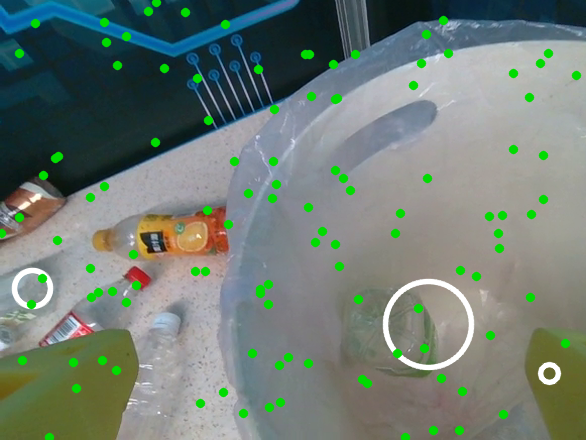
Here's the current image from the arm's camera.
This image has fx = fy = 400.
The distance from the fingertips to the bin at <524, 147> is 20.6 centimetres.
